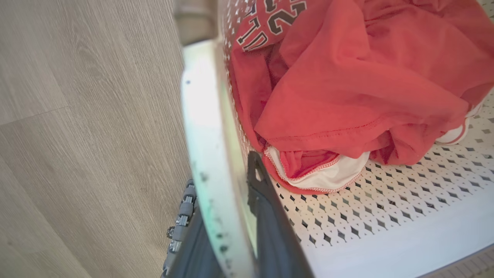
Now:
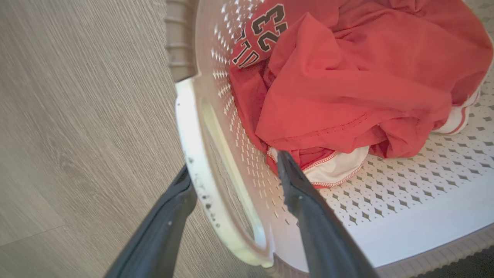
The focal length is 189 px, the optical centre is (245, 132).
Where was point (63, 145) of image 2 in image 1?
[83, 32]
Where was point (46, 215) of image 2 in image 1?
[53, 96]
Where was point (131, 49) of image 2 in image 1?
out of view
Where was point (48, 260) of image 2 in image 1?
[42, 144]
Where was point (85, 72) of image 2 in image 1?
out of view
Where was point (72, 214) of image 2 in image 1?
[76, 96]
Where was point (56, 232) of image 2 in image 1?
[57, 113]
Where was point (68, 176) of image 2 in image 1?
[81, 60]
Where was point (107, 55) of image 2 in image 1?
out of view
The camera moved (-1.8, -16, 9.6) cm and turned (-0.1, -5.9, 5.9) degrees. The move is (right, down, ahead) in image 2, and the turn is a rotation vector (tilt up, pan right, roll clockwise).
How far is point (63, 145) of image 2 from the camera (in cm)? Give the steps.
Match in image 1: (83, 32)
Lens distortion: too large to triangulate
Depth: about 24.0 cm
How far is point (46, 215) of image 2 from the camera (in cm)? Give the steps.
Match in image 1: (53, 96)
Lens distortion: too large to triangulate
Depth: about 27.3 cm
